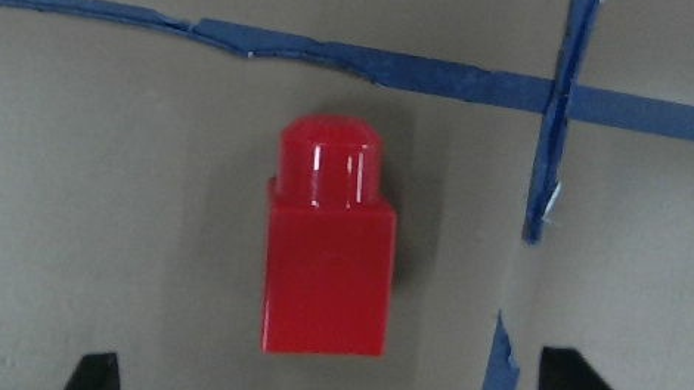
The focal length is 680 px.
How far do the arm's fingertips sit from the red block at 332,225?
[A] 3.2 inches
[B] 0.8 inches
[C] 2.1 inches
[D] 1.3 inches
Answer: D
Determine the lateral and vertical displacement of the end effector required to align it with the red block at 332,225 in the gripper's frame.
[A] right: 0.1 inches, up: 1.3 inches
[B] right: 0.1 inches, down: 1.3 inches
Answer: A
